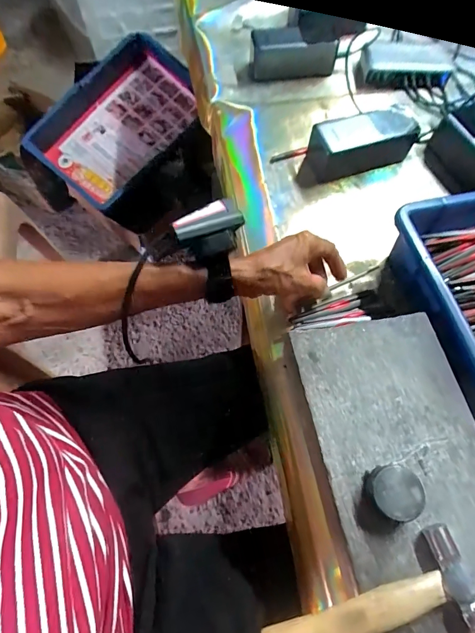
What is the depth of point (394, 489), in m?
0.27
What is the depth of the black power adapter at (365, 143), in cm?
47.1
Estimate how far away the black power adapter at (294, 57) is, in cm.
55.8
